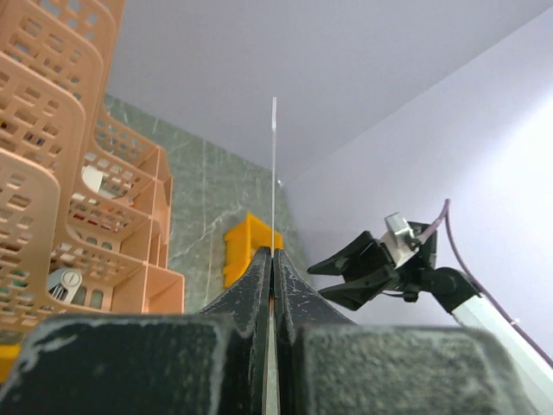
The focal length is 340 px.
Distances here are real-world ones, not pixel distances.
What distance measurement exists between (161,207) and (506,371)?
59.7 cm

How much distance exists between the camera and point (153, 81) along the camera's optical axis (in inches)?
28.44

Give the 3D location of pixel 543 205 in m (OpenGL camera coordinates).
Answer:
(0.587, 0.009, -0.734)

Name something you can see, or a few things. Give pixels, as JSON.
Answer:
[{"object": "credit card", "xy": [274, 179]}]

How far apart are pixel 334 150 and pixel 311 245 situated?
31.6 centimetres

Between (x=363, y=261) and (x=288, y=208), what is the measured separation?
588mm

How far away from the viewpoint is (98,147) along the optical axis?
0.487 m

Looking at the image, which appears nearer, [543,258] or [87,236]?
[87,236]

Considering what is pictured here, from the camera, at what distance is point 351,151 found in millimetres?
1052

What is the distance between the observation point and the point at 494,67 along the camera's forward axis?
850mm

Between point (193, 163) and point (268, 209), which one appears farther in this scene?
point (268, 209)

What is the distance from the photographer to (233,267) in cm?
67.0

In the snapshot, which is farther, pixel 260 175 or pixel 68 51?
pixel 260 175

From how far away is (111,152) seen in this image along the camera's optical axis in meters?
0.572

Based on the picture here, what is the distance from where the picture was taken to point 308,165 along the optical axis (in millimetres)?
1139

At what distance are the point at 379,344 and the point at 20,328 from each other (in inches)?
18.38

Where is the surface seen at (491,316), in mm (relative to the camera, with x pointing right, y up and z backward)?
(316, -156, -490)

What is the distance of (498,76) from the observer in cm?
83.9
